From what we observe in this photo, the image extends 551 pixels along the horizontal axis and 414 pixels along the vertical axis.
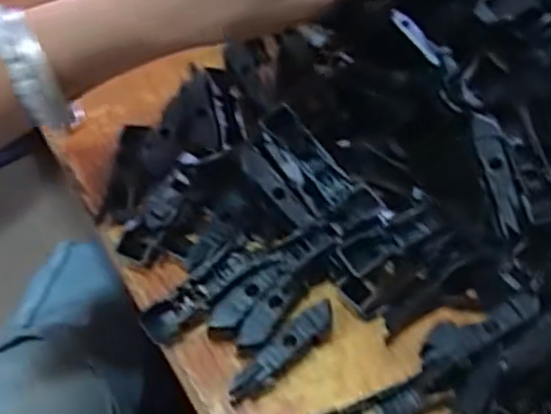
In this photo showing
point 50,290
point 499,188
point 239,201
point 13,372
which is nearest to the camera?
point 499,188

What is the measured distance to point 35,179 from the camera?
110.5 cm

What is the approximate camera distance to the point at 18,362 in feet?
1.644

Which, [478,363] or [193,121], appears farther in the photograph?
[193,121]

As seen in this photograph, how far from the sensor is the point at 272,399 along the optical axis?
1.117 ft

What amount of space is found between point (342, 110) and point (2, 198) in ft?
2.744

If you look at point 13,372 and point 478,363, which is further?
point 13,372

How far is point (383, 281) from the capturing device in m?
0.361

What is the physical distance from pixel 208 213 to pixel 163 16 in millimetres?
112

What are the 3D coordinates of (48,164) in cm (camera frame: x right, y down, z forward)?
(-36.0, -6.7, 110.9)

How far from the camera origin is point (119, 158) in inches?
15.70

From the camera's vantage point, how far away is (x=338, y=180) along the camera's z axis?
378 millimetres

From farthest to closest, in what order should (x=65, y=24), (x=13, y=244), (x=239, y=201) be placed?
(x=13, y=244), (x=239, y=201), (x=65, y=24)

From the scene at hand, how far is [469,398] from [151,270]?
175 millimetres

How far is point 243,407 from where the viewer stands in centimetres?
33.7

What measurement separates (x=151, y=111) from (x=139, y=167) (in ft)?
0.205

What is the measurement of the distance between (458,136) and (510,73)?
46mm

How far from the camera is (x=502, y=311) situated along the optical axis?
0.326m

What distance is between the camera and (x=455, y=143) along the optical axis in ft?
1.260

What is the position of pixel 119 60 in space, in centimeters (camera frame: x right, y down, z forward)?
(-7.0, -6.5, 31.6)

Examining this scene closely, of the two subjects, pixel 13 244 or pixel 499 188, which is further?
pixel 13 244

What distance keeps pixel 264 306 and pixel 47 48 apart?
0.516 ft

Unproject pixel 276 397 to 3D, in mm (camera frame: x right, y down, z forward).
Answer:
(0, 94, 341)
